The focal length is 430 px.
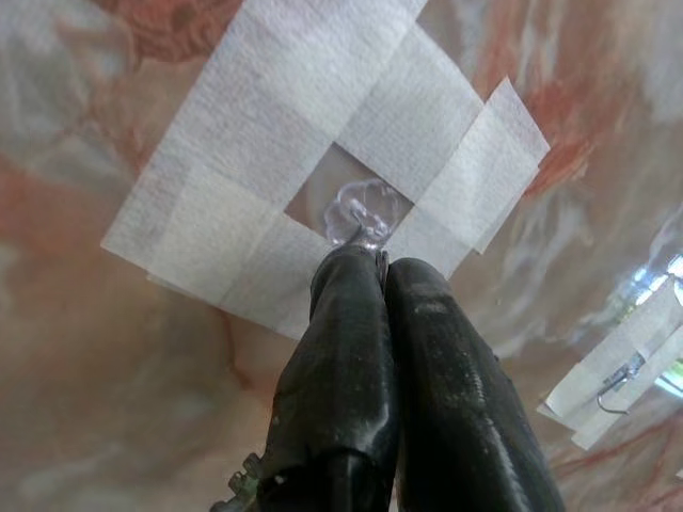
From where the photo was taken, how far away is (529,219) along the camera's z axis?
0.148 m

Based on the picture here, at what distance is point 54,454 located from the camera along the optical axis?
0.394 ft

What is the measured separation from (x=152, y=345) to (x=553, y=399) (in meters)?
0.207

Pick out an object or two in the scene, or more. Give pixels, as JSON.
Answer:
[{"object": "clear hook", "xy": [361, 214]}]

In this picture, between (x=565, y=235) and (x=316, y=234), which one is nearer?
(x=316, y=234)

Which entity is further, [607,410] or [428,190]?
[607,410]

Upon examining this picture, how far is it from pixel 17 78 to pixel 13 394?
76 millimetres

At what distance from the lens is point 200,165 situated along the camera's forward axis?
0.096 metres

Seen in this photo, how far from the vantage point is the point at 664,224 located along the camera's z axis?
0.183m

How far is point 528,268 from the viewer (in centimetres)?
16.1

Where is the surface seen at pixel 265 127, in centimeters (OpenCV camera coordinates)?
(-1.7, -2.9, 9.7)

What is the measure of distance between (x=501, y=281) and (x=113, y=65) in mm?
137

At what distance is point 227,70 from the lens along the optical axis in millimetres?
89

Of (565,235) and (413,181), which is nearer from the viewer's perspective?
(413,181)

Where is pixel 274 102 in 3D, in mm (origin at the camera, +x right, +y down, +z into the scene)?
(-15, -34, 95)

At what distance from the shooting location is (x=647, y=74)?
135mm

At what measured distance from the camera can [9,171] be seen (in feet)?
0.273

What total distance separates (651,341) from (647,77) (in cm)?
16.7
